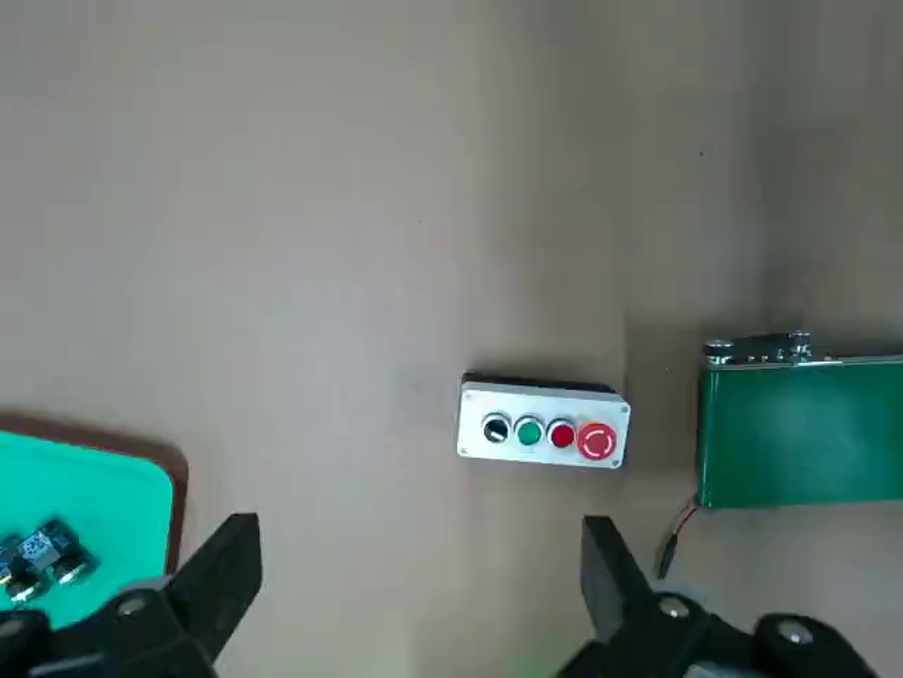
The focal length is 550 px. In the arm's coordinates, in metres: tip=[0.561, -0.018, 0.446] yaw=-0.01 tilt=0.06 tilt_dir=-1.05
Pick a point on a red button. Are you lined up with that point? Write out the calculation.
Red button: at (597, 438)
Where the gripper would land: (440, 320)
Error right in the image ~ 0.154 m
Error up in the image ~ -0.106 m
Image right, in the arm's axes = (cos(yaw), sin(yaw)) = (cos(-0.01), sin(-0.01)) = (1.000, -0.010)
Image up, in the arm's axes = (-sin(yaw), cos(yaw)) = (0.010, 1.000)
Move = error right * image right + error up * image up = 0.154 * (1.000, -0.010) + (-0.106) * (0.010, 1.000) = (0.153, -0.108) m
Goal = tip + move = (0.561, -0.018) + (0.153, -0.108) = (0.714, -0.126) m
Length of the move = sqrt(0.153**2 + (-0.108)**2) = 0.187 m
Lined up (within 0.02 m)? 0.187 >= 0.02, so no
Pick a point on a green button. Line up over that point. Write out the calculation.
Green button: at (528, 431)
Where the gripper would land: (440, 320)
Error right in the image ~ 0.087 m
Error up in the image ~ -0.101 m
Image right, in the arm's axes = (cos(yaw), sin(yaw)) = (cos(-0.01), sin(-0.01)) = (1.000, -0.010)
Image up, in the arm's axes = (-sin(yaw), cos(yaw)) = (0.010, 1.000)
Move = error right * image right + error up * image up = 0.087 * (1.000, -0.010) + (-0.101) * (0.010, 1.000) = (0.086, -0.102) m
Goal = tip + move = (0.561, -0.018) + (0.086, -0.102) = (0.647, -0.120) m
Length of the move = sqrt(0.086**2 + (-0.102)**2) = 0.133 m
Lined up already (within 0.02 m)? 0.133 >= 0.02, so no
